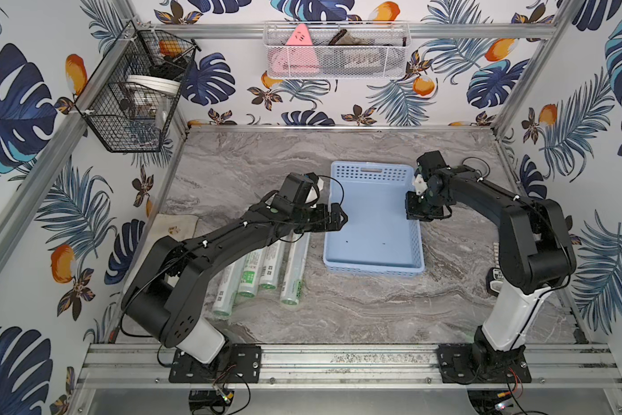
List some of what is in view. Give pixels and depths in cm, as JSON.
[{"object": "aluminium front rail", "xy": [555, 367], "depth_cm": 76.9}, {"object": "white bowl in basket", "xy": [163, 84], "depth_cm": 81.5}, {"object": "pink triangular item", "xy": [301, 35], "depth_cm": 90.0}, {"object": "brown brush in basket", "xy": [342, 38], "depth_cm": 92.3}]
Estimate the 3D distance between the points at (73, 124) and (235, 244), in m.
0.461
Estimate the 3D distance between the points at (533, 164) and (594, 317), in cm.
45.3
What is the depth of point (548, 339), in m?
0.796
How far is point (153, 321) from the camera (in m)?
0.446
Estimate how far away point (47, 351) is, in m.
0.656
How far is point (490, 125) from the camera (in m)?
1.282
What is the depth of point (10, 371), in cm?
57.7
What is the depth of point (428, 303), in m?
0.851
